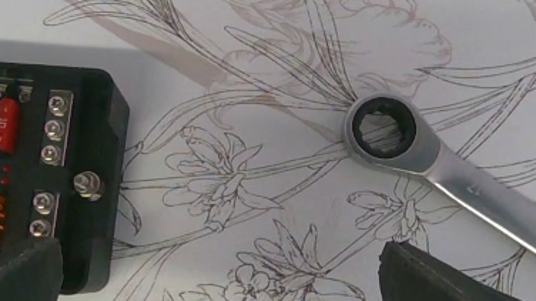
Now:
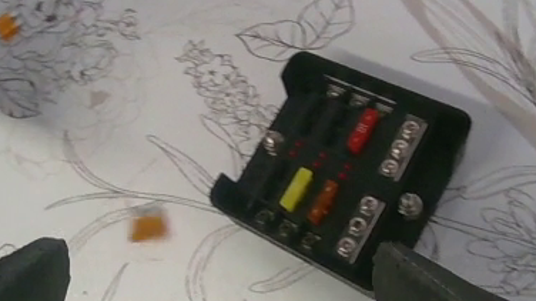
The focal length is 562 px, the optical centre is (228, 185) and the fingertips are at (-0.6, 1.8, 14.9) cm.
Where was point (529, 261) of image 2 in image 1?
[223, 192]
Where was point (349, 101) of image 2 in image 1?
out of view
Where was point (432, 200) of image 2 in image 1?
[111, 169]
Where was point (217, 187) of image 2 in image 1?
out of view
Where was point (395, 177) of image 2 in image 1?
[60, 162]
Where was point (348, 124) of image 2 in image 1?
out of view
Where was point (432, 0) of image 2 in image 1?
out of view
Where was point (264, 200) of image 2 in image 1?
out of view
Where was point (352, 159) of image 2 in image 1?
[8, 159]
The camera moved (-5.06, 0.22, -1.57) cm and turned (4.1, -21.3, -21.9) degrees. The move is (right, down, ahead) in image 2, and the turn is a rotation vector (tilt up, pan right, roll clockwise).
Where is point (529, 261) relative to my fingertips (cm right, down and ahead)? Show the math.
Same point in image 1: (223, 192)
Lens distortion: small
With the camera's turn undone = (223, 192) rotated by (-4.1, 21.3, 21.9) degrees = (426, 273)
Shift in x = 426 − 529 = -103 px
Pixels from centre = 426 − 228 = 198 px
Depth = (focal length × move right − pixels from centre × move ahead) / shift = (562 × (-5.06) − 198 × (-1.57)) / (-103) = (-2843.72 − (-310.86)) / (-103) = -2532.86 / (-103) = 24.6 cm
Right of the camera = (x − centre x) × depth / focal length = (529 − 228) × 24.6 / 562 = 13.2 cm
Down from the camera = (y − centre y) × depth / focal length = (261 − 185) × 24.6 / 562 = 3.3 cm
From the fingertips = (right, down, depth) − fingertips = (13.2, 3.3, 24.6) − (-0.6, 1.8, 14.9) = (13.8, 1.5, 9.7) cm
Between the fingers? no
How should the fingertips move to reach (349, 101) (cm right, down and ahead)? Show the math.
Same point in image 1: out of view, so can't triangulate
Depth ≈ 25.7 cm
Right of the camera = (x − centre x) × depth / focal length = (349 − 228) × 25.7 / 562 = 5.5 cm
Down from the camera = (y − centre y) × depth / focal length = (101 − 185) × 25.7 / 562 = -3.8 cm
From the fingertips = (right, down, depth) − fingertips = (5.5, -3.8, 25.7) − (-0.6, 1.8, 14.9) = (6.1, -5.6, 10.8) cm
Between the fingers? no
